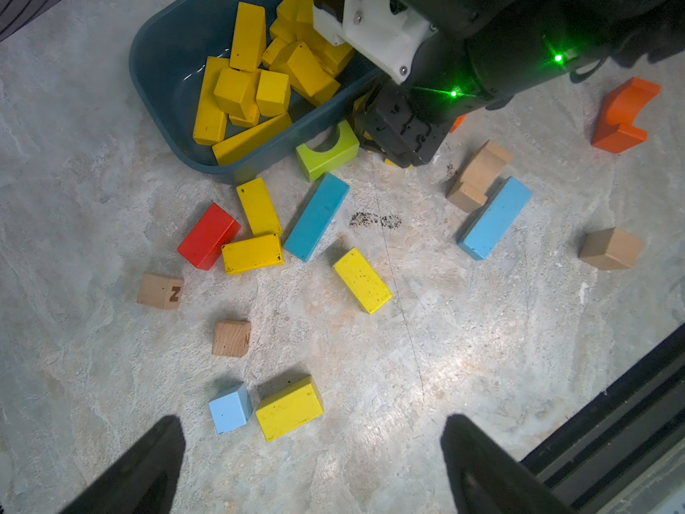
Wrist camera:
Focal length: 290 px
depth reading for the spot at pixel x=506, y=306: 324 millimetres
viewer distance to the spot at pixel x=127, y=174: 300 millimetres
the spot at pixel x=127, y=174 to the spot at pixel x=75, y=479 dist: 302 millimetres
the spot at pixel x=171, y=285/the spot at pixel x=555, y=452 farther from lens: the spot at pixel x=555, y=452
the spot at pixel x=446, y=375 camera depth: 310 millimetres
sensor-to-spot at pixel x=75, y=479 distance: 262 millimetres
